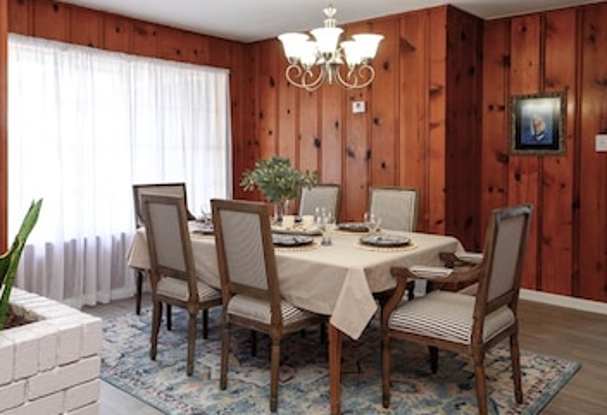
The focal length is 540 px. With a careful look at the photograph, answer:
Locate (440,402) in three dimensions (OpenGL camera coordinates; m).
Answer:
(0.69, -0.96, -2.76)

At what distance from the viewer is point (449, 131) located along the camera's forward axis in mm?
4330

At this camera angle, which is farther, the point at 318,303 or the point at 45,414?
the point at 318,303

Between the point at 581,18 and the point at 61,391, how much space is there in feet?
14.1

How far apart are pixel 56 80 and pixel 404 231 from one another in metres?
2.90

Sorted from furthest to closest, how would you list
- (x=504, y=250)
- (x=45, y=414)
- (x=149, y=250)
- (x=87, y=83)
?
1. (x=87, y=83)
2. (x=149, y=250)
3. (x=504, y=250)
4. (x=45, y=414)

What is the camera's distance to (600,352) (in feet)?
11.2

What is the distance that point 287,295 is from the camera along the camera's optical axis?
9.33 ft

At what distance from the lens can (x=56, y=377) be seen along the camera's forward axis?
5.25ft

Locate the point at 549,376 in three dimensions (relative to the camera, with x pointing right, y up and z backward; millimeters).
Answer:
(1369, -931, -3028)

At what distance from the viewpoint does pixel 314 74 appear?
521cm

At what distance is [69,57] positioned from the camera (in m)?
4.34

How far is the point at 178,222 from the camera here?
3058 millimetres

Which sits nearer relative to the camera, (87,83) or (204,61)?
(87,83)

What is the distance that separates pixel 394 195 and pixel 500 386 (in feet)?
5.04

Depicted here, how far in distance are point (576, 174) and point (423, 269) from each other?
2320 mm

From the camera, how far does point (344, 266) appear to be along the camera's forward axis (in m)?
2.61

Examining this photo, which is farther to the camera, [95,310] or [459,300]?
[95,310]

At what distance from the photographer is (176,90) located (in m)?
5.09

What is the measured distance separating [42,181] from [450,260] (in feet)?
10.2

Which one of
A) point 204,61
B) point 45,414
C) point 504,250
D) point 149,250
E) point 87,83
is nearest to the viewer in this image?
point 45,414

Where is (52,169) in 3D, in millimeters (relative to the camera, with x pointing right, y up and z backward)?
(-1927, 307, -4309)

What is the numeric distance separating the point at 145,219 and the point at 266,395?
1.25 metres
